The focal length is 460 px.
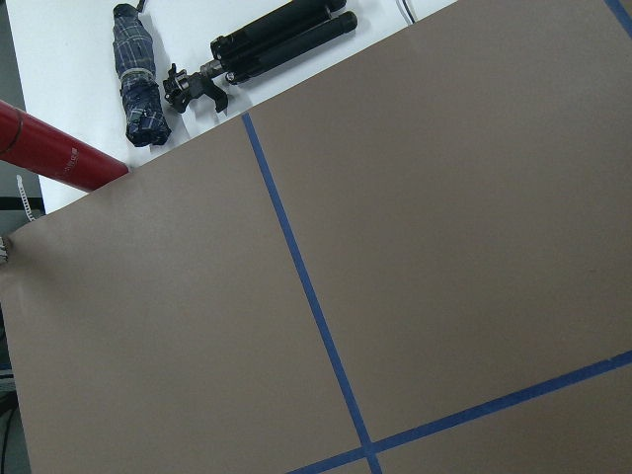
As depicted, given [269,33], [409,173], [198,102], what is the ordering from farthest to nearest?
[198,102] > [269,33] > [409,173]

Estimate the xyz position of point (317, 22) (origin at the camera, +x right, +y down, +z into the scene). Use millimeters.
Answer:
(1, -301, 635)

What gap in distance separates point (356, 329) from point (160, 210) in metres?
0.283

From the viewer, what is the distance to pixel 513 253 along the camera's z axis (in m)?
0.446

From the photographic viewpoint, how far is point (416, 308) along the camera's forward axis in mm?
462

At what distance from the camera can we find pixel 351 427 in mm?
458

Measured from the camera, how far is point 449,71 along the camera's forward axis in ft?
1.633

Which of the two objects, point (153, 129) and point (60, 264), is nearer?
point (60, 264)

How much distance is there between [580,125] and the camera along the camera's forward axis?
1.477ft

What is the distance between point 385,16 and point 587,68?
287mm

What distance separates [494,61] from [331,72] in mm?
178

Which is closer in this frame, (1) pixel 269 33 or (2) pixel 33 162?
(2) pixel 33 162

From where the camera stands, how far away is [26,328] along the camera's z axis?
1.942 ft

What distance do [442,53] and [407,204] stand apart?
0.174 m

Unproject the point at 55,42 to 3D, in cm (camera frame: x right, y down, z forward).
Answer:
(-46.3, -35.0, 81.3)

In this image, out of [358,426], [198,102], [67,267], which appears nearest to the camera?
[358,426]

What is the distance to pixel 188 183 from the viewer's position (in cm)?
56.4

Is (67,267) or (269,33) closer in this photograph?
(67,267)

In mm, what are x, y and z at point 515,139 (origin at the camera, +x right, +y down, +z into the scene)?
(202, -101, 465)

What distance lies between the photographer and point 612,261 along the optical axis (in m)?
0.421

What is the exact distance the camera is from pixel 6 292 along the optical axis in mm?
611

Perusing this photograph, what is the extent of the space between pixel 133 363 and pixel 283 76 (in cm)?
43.6

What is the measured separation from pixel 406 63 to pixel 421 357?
1.047 ft
